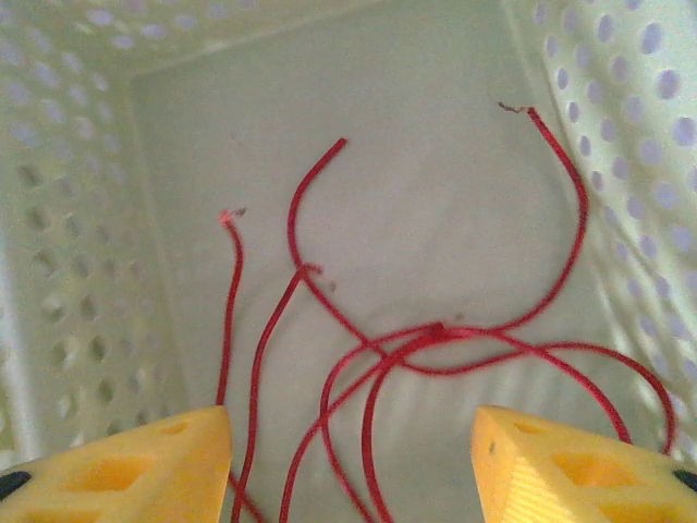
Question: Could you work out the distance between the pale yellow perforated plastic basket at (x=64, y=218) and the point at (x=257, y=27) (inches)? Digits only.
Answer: 4.8

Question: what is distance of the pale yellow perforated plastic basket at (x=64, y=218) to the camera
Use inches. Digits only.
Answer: 5.5

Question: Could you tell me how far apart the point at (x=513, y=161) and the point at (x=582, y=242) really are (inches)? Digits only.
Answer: 1.8

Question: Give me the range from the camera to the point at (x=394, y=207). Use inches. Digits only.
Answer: 7.7

